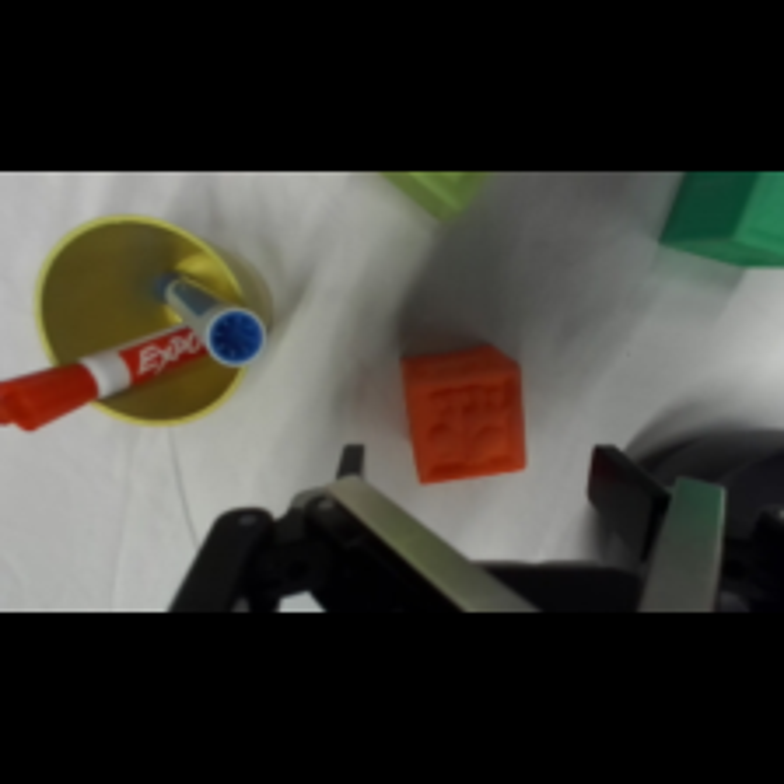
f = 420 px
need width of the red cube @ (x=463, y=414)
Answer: 5.5 centimetres.
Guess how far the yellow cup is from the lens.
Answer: 22.1 centimetres.
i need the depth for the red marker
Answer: 16.3 centimetres.
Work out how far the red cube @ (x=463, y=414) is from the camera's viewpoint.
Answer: 21.0 centimetres.
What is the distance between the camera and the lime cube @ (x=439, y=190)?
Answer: 17.8 centimetres.
